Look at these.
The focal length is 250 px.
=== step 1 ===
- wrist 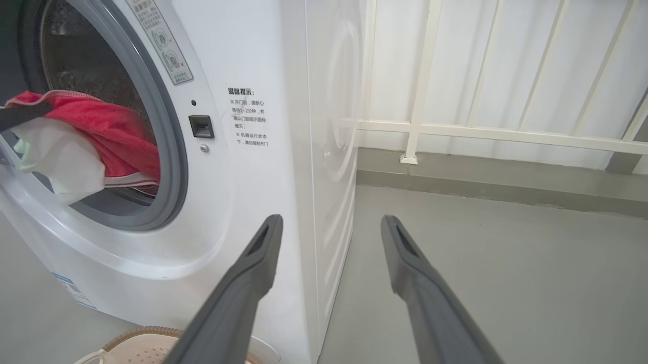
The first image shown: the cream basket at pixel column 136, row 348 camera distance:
407 millimeters
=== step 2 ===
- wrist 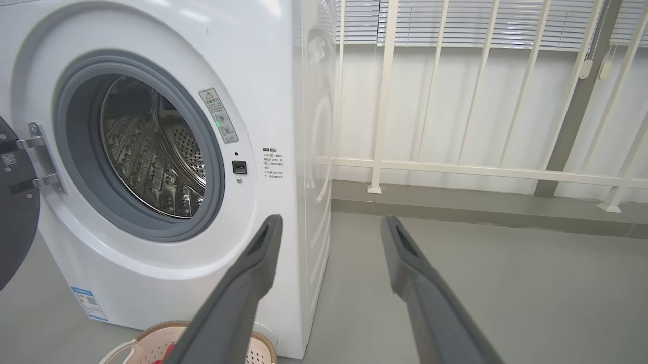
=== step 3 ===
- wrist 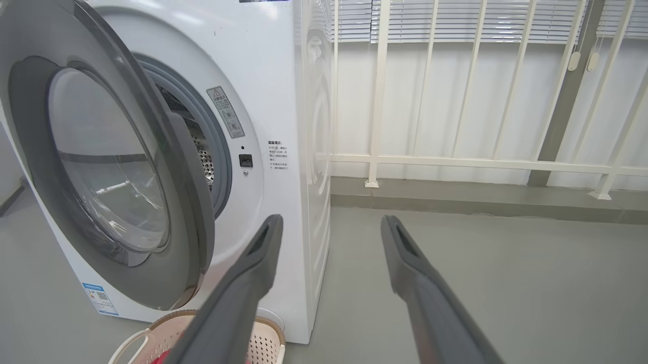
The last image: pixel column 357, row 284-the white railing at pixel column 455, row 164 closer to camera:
Pixel column 357, row 284
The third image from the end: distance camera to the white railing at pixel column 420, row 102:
993 millimeters
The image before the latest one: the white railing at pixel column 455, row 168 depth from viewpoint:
1242 millimeters
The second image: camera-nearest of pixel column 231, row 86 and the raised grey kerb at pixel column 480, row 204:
Pixel column 231, row 86
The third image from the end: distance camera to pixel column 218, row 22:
171 millimeters
